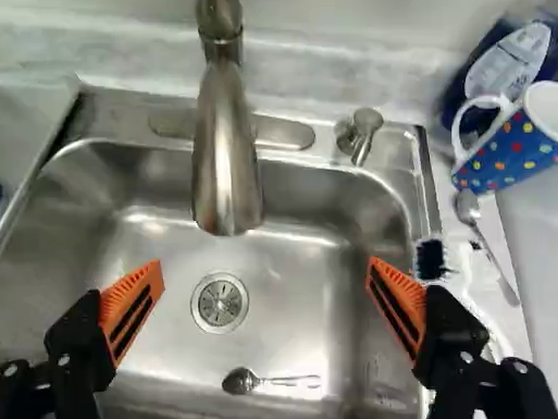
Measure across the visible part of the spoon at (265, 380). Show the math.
Real size ≈ 16.9 cm
Edge pixels: (223, 380), (320, 380)
Size in the image = 320 - 223 = 97 px
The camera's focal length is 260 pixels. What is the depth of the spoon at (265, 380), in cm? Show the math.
Depth = focal length * real size / size in the image = 260 * 16.9 / 97 = 45.3 cm
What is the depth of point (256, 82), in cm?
42.3
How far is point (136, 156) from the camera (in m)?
0.426
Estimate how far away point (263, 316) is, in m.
0.499
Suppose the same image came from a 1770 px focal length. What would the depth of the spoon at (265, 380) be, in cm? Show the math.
Depth = focal length * real size / size in the image = 1770 * 16.9 / 97 = 308.4 cm
